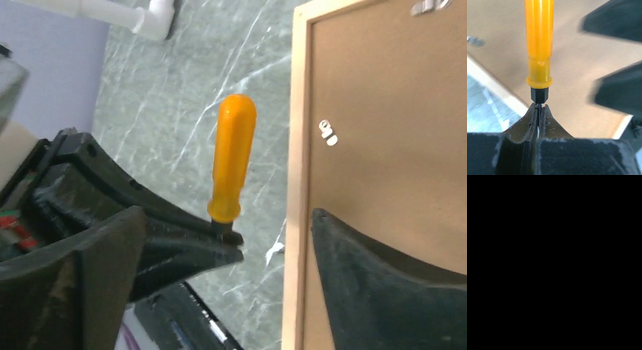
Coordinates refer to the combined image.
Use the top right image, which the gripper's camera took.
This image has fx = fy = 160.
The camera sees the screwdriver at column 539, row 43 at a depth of 0.092 m.
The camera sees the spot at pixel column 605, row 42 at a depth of 0.304 m.
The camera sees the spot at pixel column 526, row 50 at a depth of 0.222 m.
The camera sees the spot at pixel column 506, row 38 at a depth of 0.206 m.
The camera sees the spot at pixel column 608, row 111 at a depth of 0.334 m.
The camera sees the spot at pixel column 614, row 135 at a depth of 0.346 m.
